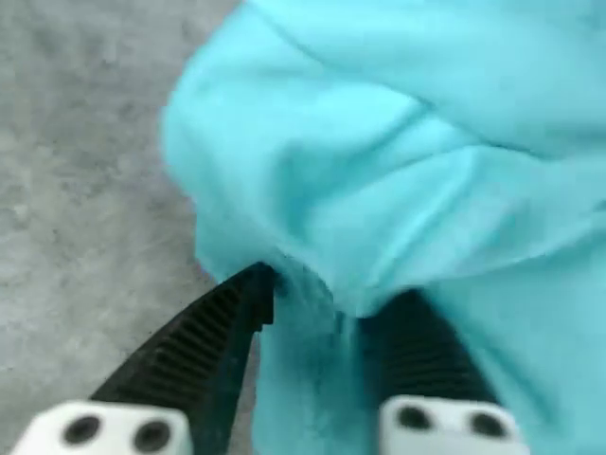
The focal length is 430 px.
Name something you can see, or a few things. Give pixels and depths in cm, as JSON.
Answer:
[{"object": "teal shirt", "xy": [398, 142], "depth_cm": 11.0}]

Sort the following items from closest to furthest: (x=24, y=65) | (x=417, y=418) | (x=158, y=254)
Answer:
(x=417, y=418)
(x=24, y=65)
(x=158, y=254)

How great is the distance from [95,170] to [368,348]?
85 millimetres

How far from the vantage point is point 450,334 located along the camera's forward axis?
0.100 metres

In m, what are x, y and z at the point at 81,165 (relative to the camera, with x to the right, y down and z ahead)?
(-0.058, -0.015, 0.116)

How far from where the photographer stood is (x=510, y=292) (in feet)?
0.386

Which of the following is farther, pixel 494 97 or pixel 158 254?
pixel 158 254

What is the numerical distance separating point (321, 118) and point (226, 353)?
2.38 inches

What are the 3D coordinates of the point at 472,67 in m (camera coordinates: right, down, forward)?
(0.042, -0.036, 0.103)

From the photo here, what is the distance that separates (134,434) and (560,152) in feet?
0.364

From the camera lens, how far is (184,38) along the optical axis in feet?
0.331

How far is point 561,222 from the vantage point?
0.110 m

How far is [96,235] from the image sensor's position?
126mm

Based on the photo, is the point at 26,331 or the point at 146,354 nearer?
the point at 146,354

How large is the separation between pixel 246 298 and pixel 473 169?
0.067 metres

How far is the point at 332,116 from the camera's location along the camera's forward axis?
0.355 ft

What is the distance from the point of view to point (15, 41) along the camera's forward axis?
10.0cm

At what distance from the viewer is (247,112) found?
4.36 inches
